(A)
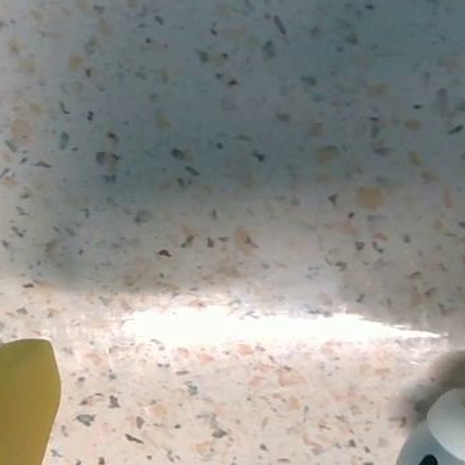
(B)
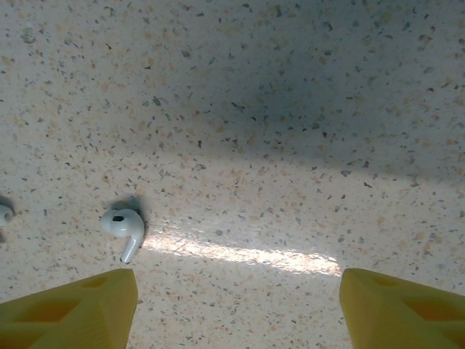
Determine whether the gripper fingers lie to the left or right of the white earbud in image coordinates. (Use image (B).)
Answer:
Right
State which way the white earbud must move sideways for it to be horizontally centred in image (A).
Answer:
Left
